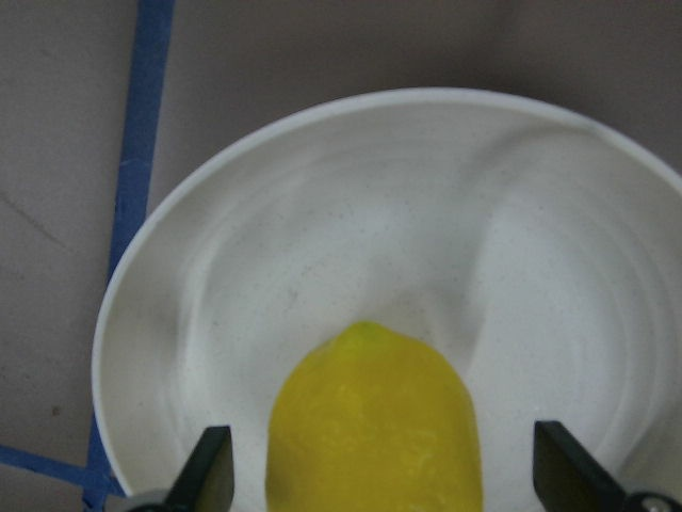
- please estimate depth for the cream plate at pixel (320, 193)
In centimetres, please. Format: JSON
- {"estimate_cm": 14.8}
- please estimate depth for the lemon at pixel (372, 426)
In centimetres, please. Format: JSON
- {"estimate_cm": 11.6}
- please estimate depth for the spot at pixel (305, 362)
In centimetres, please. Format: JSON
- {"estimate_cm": 14.2}
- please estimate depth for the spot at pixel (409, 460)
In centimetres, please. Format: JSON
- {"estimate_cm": 11.4}
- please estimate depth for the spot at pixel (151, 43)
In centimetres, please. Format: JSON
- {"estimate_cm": 14.0}
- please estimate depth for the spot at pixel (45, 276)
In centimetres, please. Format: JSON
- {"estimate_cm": 17.0}
